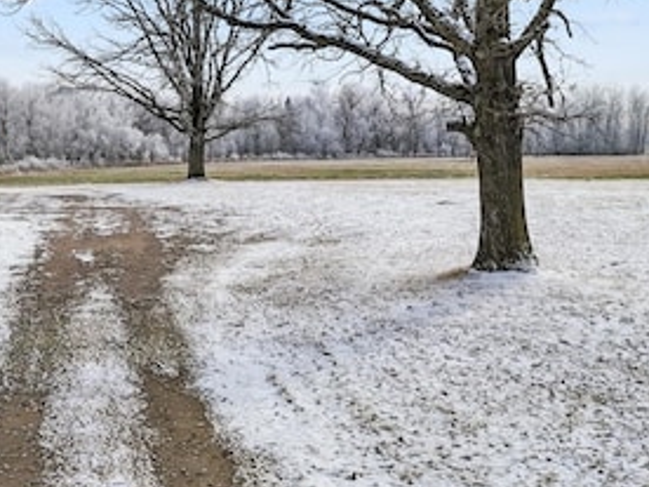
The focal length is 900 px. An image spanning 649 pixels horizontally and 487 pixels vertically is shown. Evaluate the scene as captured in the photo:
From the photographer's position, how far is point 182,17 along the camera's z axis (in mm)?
36127

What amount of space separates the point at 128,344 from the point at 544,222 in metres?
11.9

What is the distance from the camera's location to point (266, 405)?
7807 millimetres

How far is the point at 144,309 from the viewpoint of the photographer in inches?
440

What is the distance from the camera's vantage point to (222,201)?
1023 inches

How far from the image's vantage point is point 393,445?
7100mm

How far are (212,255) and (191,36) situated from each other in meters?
22.8

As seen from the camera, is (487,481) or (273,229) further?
(273,229)

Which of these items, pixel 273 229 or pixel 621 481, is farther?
pixel 273 229

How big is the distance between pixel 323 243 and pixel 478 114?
475cm

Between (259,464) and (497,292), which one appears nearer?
(259,464)

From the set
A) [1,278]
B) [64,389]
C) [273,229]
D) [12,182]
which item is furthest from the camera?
[12,182]

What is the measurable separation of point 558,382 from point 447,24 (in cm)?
552

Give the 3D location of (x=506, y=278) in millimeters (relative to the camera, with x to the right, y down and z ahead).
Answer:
(2331, 444, 12463)

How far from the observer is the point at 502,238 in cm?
1291

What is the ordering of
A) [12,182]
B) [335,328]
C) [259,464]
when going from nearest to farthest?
1. [259,464]
2. [335,328]
3. [12,182]

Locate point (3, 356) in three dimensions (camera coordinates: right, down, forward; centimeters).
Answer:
(-324, 116, 885)

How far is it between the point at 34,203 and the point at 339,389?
64.3 feet

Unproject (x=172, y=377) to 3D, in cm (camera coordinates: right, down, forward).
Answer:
(-142, 126, 845)

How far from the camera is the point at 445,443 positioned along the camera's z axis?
23.7 ft

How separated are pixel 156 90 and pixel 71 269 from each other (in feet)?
85.5

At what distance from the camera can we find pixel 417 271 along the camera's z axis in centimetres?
1330

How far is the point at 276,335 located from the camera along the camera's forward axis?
1003cm
